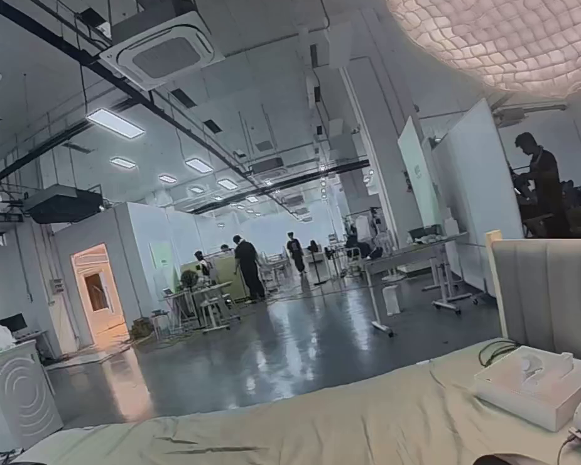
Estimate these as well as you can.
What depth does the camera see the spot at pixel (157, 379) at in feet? 12 feet
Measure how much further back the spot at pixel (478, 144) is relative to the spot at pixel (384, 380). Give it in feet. 6 feet
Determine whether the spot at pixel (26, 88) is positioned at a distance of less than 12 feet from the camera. Nope
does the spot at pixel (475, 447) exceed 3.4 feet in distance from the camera Nope
